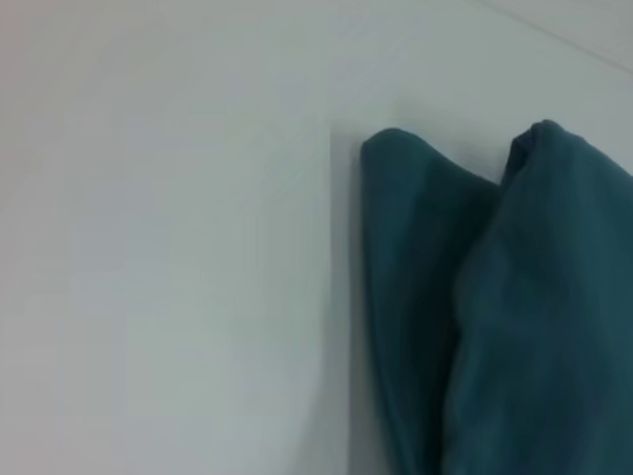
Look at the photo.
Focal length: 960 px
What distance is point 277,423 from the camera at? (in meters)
0.244m
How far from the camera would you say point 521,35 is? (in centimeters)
39.9cm
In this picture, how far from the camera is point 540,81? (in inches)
15.2in
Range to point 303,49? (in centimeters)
32.8cm
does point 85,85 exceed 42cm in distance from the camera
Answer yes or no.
No
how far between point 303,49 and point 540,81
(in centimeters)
11.1cm
